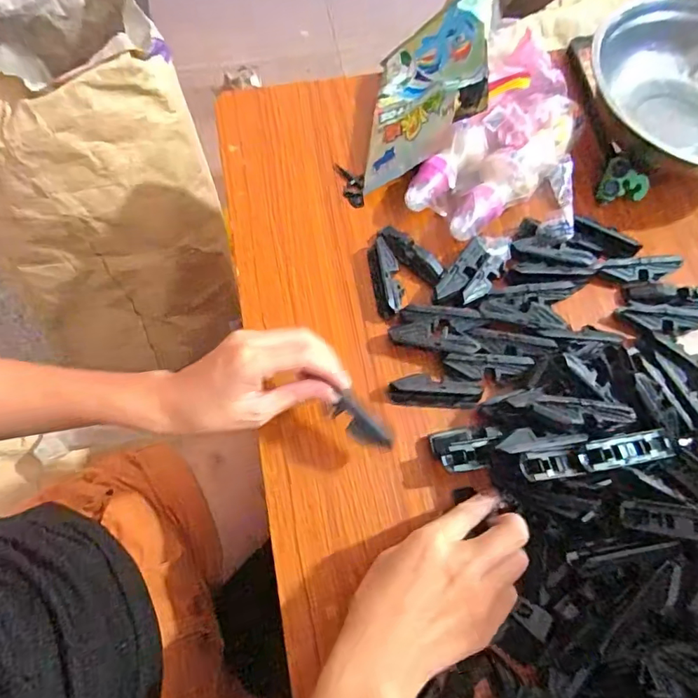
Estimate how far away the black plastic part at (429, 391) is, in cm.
38.6
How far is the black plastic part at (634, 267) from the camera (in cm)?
42.6
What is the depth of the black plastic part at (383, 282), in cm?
42.2
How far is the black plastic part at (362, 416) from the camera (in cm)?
33.2
